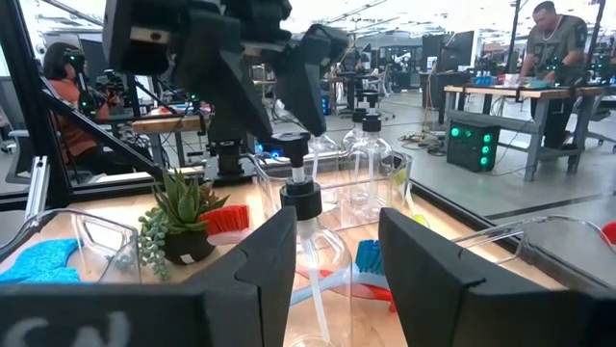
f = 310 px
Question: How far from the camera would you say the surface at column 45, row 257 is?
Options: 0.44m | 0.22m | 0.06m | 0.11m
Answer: 0.44m

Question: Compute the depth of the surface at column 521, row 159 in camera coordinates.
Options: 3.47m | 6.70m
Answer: 3.47m

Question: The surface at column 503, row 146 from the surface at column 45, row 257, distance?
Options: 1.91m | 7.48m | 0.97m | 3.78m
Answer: 3.78m

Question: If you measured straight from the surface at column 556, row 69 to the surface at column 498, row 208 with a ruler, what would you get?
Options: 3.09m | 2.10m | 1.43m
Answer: 1.43m

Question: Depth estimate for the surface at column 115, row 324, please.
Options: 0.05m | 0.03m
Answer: 0.03m

